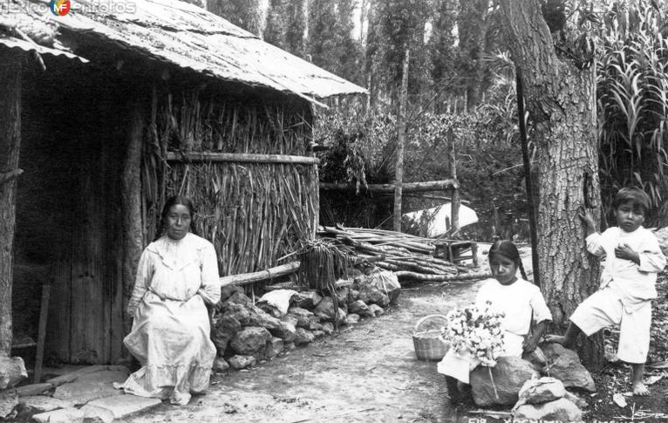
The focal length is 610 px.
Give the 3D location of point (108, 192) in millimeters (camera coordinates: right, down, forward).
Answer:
(-1896, -161, 5151)

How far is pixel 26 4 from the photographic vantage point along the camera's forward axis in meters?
3.69

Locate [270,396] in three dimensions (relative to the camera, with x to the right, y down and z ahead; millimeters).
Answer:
(-475, 1388, 4583)

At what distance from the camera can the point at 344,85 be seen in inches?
310

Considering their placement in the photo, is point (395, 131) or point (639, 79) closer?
point (639, 79)

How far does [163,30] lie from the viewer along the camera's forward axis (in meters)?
5.80

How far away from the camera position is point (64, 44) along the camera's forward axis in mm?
3960

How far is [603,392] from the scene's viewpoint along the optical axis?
415cm

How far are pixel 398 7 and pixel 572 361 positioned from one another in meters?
10.4

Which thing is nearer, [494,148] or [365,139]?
[365,139]

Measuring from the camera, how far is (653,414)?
3813 millimetres

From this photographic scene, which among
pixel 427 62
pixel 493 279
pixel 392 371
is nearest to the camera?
pixel 493 279

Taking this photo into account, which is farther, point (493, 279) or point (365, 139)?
point (365, 139)

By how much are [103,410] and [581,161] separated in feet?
12.3

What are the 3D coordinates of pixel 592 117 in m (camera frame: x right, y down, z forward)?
(1.90, -0.69, 4.48)

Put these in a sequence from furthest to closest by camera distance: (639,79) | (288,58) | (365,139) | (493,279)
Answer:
(365,139), (288,58), (639,79), (493,279)

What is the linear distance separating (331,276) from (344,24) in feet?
109

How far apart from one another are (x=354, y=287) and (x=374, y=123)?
32.8 ft

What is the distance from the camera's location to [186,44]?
567cm

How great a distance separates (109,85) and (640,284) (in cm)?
427

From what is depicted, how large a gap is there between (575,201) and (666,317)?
234 centimetres

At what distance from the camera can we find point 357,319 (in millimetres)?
7055

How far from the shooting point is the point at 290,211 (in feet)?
23.3
